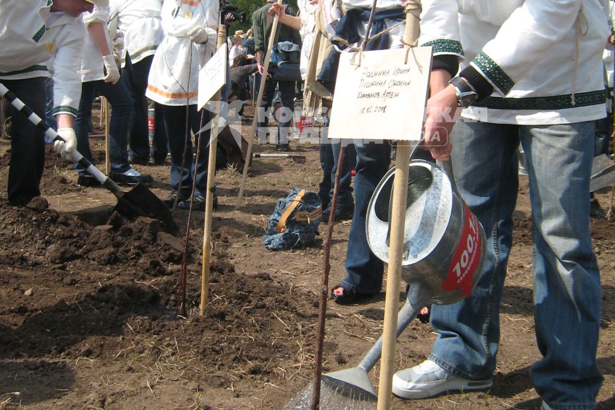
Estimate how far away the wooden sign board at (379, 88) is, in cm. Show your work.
Endpoints: (333, 93), (427, 93)
True size ≈ 22.6 cm
Size in the image = 427 − 333 = 94 px
Focal length ≈ 680 px
Distance = focal length × true size / size in the image = 680 × 22.6 / 94 = 163.5 cm
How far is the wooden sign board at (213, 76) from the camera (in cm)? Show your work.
Endpoints: (225, 42), (199, 110)
True size ≈ 34.6 cm
Size in the image = √((225 − 199)² + (110 − 42)²) = 73 px
Distance = focal length × true size / size in the image = 680 × 34.6 / 73 = 322.3 cm
